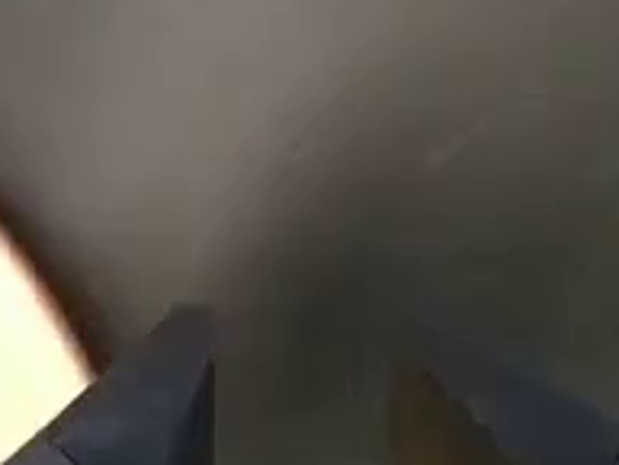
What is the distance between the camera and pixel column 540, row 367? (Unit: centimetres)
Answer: 18.2
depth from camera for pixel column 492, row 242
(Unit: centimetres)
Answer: 18.1
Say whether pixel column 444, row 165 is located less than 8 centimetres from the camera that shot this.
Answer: No
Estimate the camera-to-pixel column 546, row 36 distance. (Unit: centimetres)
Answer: 17.9
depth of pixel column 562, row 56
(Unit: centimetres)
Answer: 17.9
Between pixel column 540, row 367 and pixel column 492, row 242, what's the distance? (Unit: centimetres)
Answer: 2.3
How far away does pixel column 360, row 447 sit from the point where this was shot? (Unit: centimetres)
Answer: 18.4
